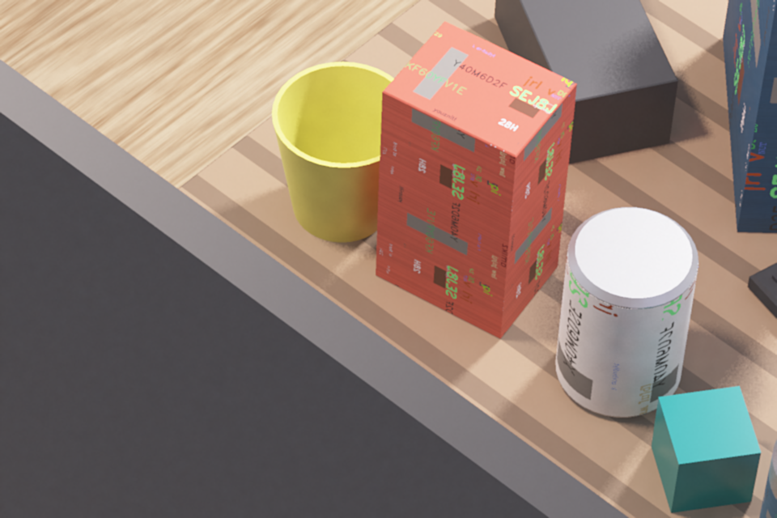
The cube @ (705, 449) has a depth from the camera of 1.79m.
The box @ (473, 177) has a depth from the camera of 1.80m.
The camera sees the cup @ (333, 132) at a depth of 1.95m.
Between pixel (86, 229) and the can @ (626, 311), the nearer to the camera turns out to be pixel (86, 229).
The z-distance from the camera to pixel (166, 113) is 2.83m.
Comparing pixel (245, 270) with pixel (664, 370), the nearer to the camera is pixel (245, 270).
